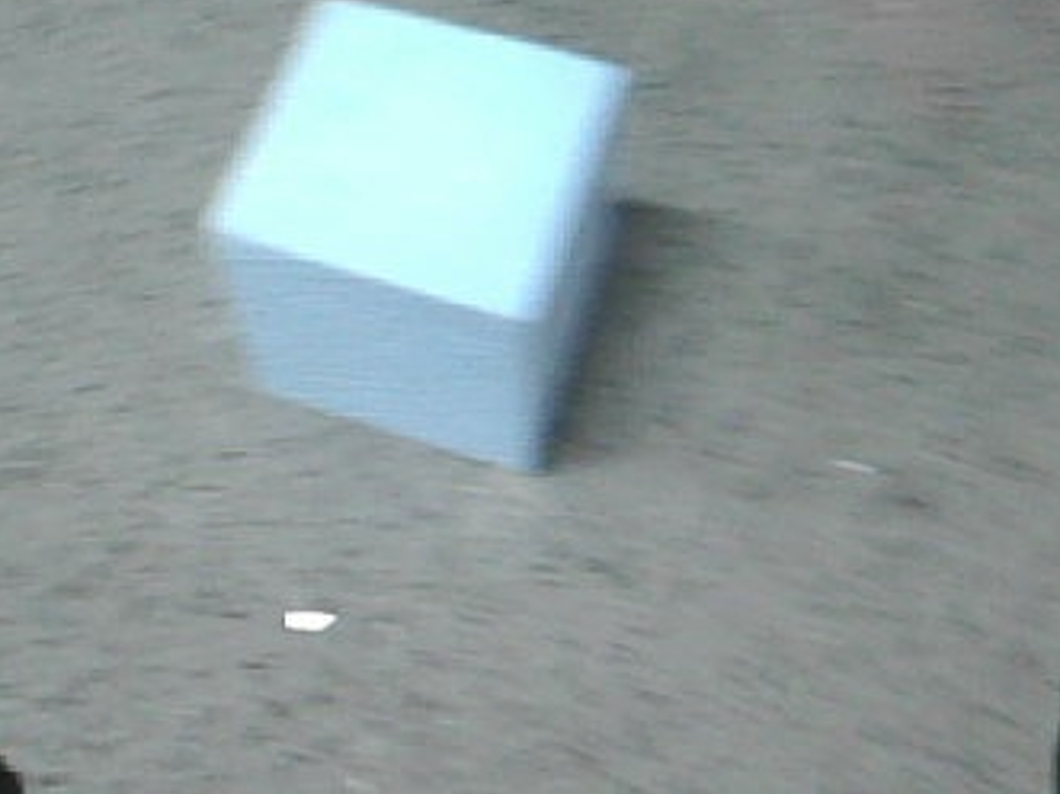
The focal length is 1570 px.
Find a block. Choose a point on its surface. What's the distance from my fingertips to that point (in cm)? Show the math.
Where the fingertips would meet: at (533, 783), depth ≈ 11.7 cm
Block: at (414, 212), depth ≈ 27.8 cm
Forward = object depth - fingertip depth = 27.8 - 11.7 = 16.1 cm
Right of the fingertips ≈ -1.7 cm
Down from the fingertips ≈ -5.6 cm
Distance = sqrt(forward^2 + right^2 + down^2) = sqrt(16.1^2 + (-1.7)^2 + (-5.6)^2) = 17.1 cm
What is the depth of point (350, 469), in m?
0.317
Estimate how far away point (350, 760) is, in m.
0.286
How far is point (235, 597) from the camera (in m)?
0.302
